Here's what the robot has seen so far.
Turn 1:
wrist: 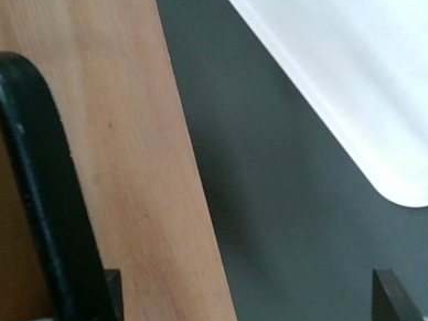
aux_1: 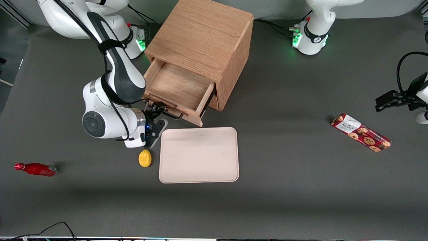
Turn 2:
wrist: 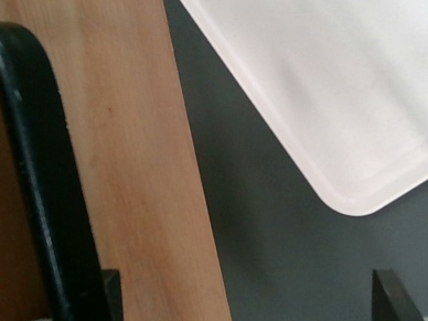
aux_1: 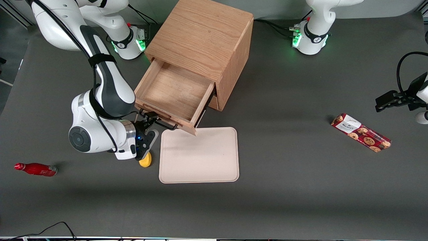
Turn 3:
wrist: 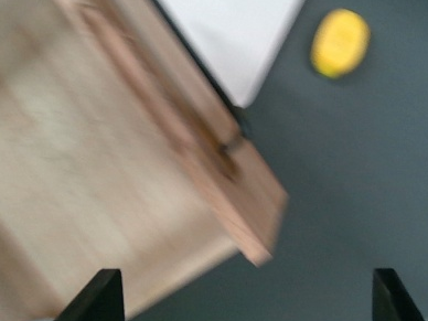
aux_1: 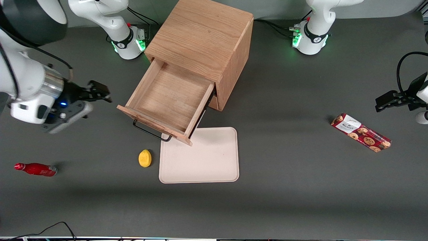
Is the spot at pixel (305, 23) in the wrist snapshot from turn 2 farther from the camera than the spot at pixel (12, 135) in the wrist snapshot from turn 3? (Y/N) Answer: N
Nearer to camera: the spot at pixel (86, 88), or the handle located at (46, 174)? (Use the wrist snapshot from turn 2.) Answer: handle located at (46, 174)
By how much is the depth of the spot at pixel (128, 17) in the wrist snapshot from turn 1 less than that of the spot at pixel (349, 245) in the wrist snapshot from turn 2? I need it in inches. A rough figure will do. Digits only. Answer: 6
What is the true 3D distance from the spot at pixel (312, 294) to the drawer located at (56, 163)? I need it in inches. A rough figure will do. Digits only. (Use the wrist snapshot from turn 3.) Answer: 17
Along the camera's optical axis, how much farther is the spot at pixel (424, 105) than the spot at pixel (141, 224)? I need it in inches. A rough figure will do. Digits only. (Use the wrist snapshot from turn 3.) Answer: 6
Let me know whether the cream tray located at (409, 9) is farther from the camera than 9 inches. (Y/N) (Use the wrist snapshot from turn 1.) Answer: Y
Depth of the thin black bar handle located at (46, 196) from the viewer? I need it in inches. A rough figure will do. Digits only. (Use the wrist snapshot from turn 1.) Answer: 4
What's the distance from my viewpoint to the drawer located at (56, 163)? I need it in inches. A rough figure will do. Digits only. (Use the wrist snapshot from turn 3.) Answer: 15
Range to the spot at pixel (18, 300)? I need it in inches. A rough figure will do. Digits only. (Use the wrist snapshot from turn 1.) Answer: 5
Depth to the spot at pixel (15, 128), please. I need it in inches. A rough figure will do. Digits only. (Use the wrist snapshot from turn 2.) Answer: 4
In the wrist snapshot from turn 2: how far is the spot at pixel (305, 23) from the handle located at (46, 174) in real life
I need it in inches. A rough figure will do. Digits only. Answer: 11
